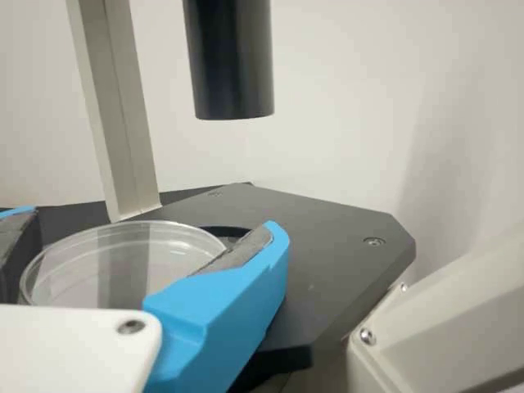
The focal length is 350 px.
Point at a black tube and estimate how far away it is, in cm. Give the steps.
Location: (228, 32)
Edges: (190, 60), (271, 57)
Size in pixels = √((271 − 190)² + (60 − 57)²) = 81 px
Real size ≈ 4.6 cm
Distance from the camera = focal length × real size ÷ size in pixels = 350 × 4.6 ÷ 81 = 19.9 cm
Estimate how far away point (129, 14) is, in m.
0.304
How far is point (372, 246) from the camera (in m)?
0.215
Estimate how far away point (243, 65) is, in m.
0.196
